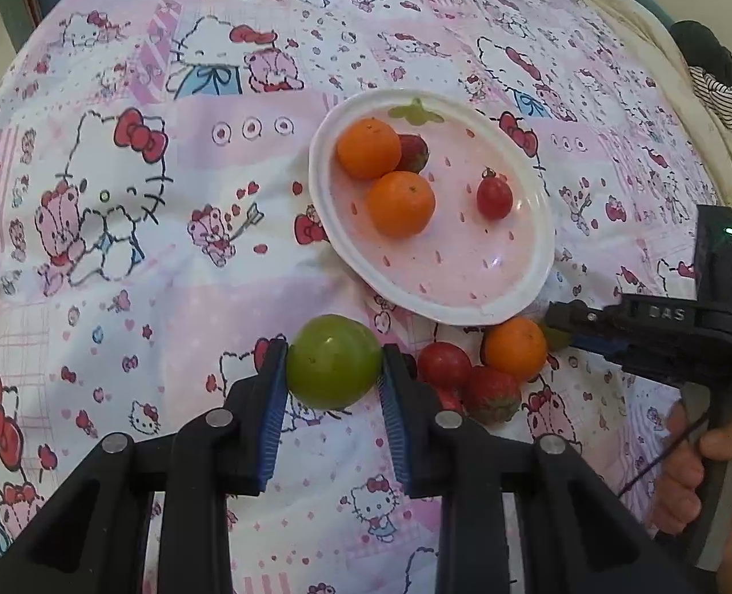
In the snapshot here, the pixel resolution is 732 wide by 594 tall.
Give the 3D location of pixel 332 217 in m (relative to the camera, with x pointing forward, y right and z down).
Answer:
(0.205, -0.020, -0.047)

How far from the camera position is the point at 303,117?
0.228 meters

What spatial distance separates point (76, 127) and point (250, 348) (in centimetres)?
19.7

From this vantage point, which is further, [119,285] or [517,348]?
[517,348]

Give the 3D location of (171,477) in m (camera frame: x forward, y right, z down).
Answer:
(0.055, -0.037, 0.037)

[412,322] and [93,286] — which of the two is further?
[412,322]

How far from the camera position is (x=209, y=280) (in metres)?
0.179

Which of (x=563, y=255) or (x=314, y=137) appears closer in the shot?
(x=314, y=137)

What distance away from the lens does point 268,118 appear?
8.66 inches

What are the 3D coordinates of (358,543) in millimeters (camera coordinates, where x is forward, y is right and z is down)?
(145, -1, 124)

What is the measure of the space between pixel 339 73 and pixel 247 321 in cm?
22.0

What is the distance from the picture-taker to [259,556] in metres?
0.139

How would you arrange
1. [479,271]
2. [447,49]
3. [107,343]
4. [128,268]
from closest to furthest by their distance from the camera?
[107,343], [128,268], [479,271], [447,49]

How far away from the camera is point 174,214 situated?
194 mm

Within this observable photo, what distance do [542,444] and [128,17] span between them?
397mm

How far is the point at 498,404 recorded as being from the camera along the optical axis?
0.605 ft

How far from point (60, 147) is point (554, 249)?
371mm

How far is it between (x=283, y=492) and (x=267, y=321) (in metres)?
0.095

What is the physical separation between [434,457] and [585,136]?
0.408 meters

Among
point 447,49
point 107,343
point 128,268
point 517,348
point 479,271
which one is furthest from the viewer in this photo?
point 447,49

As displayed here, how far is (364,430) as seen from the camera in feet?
0.625

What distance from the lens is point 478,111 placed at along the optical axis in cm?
28.1

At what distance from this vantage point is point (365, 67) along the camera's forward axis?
0.265 meters
